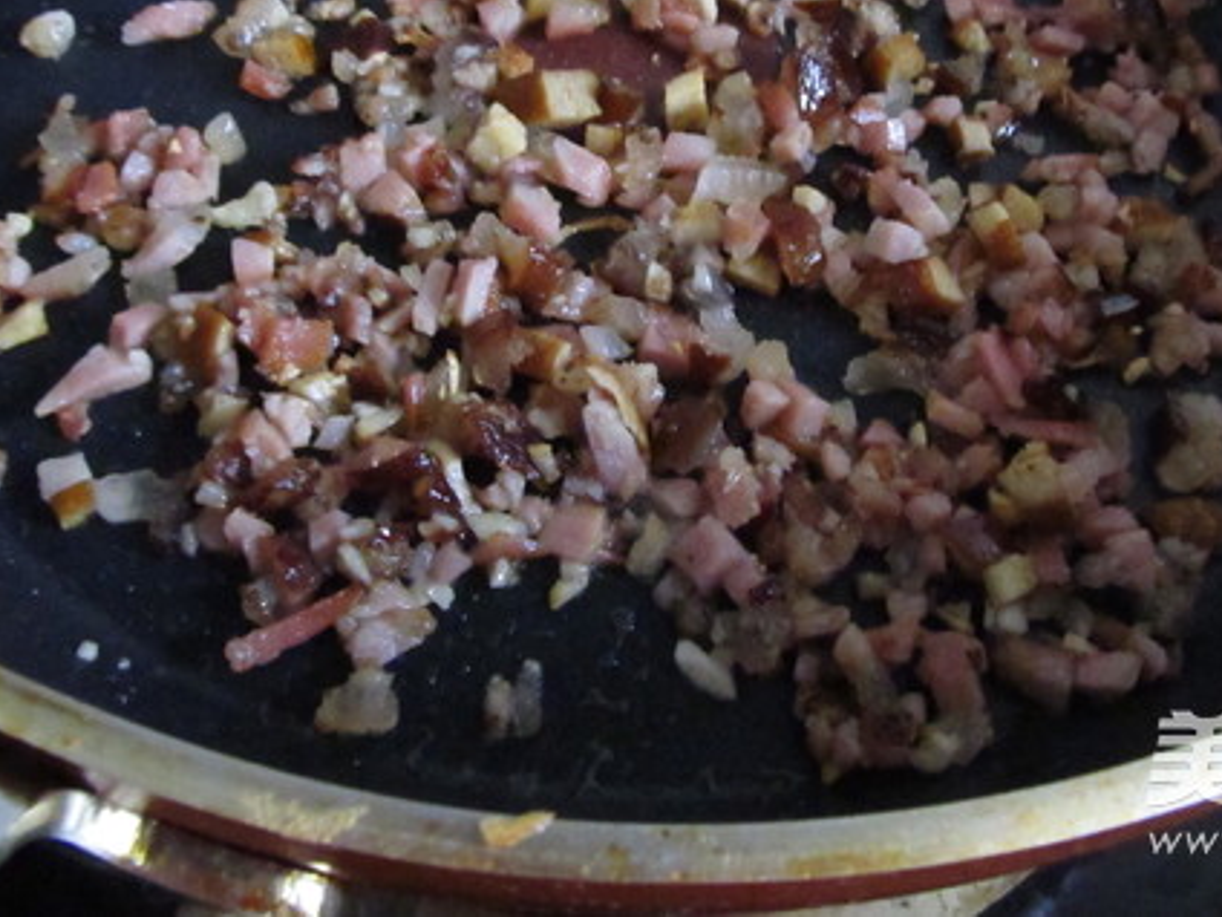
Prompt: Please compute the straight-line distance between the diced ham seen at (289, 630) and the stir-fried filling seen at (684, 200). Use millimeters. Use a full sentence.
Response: As the crow flies, the diced ham seen at (289, 630) to the stir-fried filling seen at (684, 200) is 84 millimetres.

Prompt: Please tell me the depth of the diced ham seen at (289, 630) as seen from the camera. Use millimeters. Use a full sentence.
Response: Along the camera's viewing axis, the diced ham seen at (289, 630) is 298 millimetres out.

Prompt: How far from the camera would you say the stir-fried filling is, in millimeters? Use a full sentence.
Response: Looking through the camera, the stir-fried filling is about 340 millimetres away.

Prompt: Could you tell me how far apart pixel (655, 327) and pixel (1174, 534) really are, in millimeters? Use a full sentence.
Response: The segment joining pixel (655, 327) and pixel (1174, 534) has a length of 74 millimetres.

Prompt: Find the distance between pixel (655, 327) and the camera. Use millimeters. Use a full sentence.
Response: By my estimate, pixel (655, 327) is 324 millimetres from the camera.

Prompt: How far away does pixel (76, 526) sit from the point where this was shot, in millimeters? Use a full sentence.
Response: Seen from the camera, pixel (76, 526) lies at a depth of 309 millimetres.

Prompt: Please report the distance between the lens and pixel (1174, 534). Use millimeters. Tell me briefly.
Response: In camera coordinates, pixel (1174, 534) has a depth of 316 millimetres.

